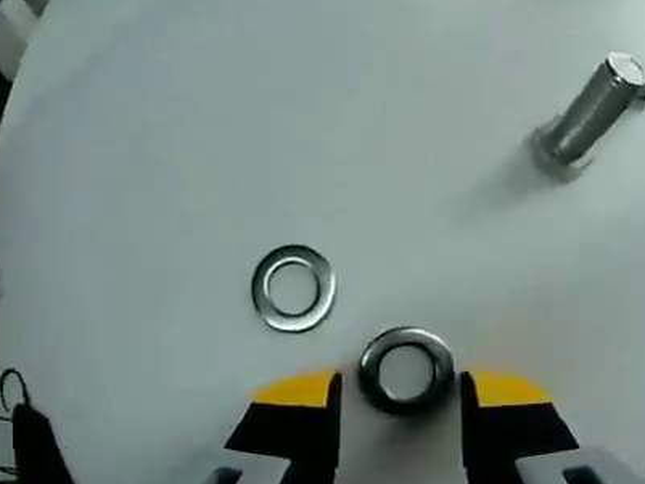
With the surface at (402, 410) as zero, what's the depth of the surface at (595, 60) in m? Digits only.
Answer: 0.021
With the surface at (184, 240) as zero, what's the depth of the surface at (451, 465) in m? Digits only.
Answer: -0.049
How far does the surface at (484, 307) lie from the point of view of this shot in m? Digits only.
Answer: 0.128
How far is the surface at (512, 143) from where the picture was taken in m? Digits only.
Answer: 0.142
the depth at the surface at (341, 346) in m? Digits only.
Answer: 0.137
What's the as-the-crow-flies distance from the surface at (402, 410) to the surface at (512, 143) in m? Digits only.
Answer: 0.133
